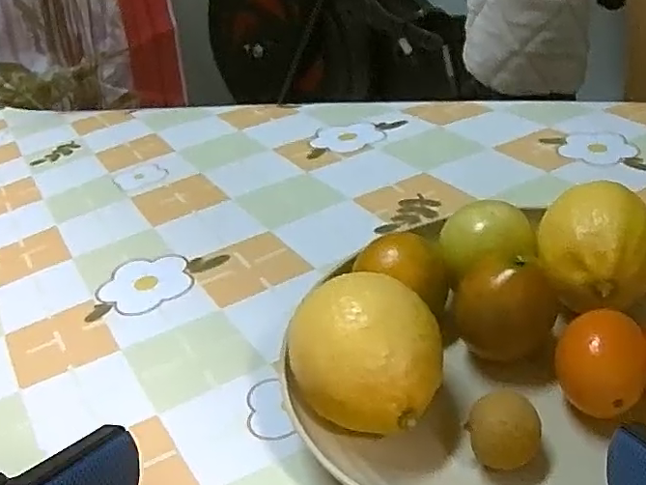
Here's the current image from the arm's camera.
Measured across, the big lemon at column 366, row 345 comes to 57 mm.
Between the big lemon at column 366, row 345 and the green tomato at column 490, row 227, the object deeper in the scene is the green tomato.
The distance separating the big lemon at column 366, row 345 and the green tomato at column 490, row 227 is roughly 95 mm.
Comparing how far the cream plate at column 425, row 476 and the exercise bike at column 312, row 14 are from the camera, the nearer is the cream plate.
From the cream plate at column 425, row 476 to the exercise bike at column 312, row 14 it is 1193 mm.
